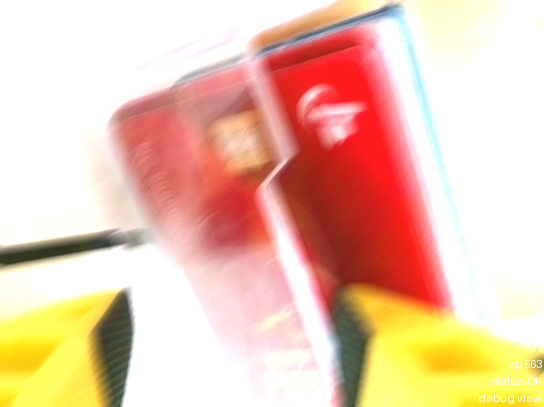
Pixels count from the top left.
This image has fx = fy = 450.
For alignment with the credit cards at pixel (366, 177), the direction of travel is right.
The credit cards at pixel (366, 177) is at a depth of 7.8 cm.
